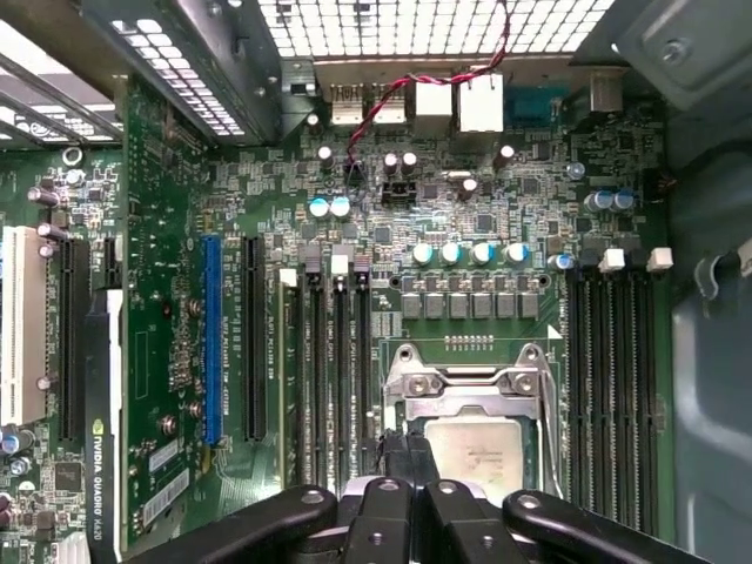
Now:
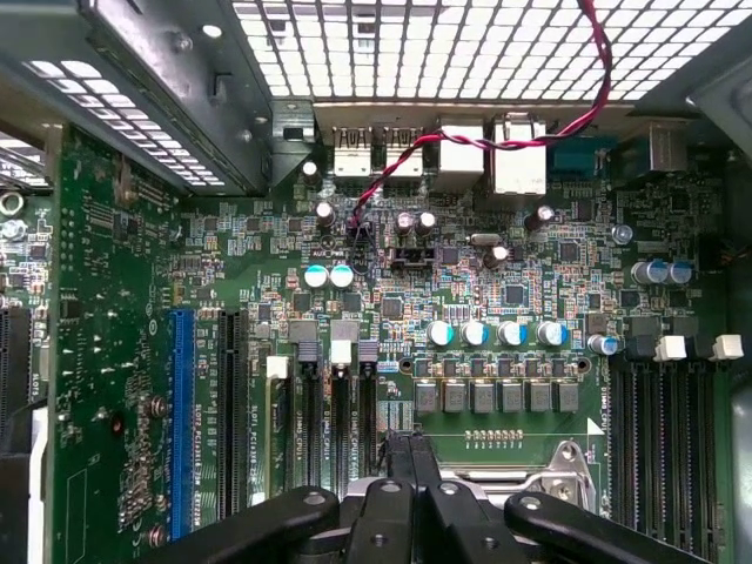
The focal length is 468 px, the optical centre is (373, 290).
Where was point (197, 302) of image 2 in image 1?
[223, 233]
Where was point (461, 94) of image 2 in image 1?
[430, 50]
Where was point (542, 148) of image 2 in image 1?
[498, 93]
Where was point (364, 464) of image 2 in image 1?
[361, 363]
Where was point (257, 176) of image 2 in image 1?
[271, 128]
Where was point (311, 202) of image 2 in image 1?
[315, 149]
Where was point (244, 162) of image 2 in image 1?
[260, 114]
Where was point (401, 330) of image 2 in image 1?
[390, 253]
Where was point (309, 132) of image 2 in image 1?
[311, 87]
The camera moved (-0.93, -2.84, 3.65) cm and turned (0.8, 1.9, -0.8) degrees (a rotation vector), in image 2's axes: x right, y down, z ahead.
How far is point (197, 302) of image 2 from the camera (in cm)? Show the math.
Same point in image 1: (223, 233)
Lens distortion: small
With the camera's turn undone = (223, 233) rotated by (-0.8, -1.9, 0.8) degrees = (207, 237)
Parallax in y = 237 - 302 = -65 px
Pixels from centre = 237 - 290 = -53 px
Depth = (focal length × move down - pixels from centre × move ahead) / parallax = (468 × (-2.84) - (-53) × 3.65) / (-65) = (-1329.12 - (-193.45)) / (-65) = -1135.67 / (-65) = 17.5 cm
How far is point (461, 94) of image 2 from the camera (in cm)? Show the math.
Same point in image 1: (430, 50)
Lens distortion: small
With the camera's turn undone = (430, 50) rotated by (-0.8, -1.9, 0.8) degrees = (417, 60)
Parallax in x = 417 - 461 = -44 px
Pixels from centre = 417 - 373 = 44 px
Depth = (focal length × move right - pixels from centre × move ahead) / parallax = (468 × (-0.93) - 44 × 3.65) / (-44) = (-435.24 - 160.6) / (-44) = -595.84 / (-44) = 13.5 cm
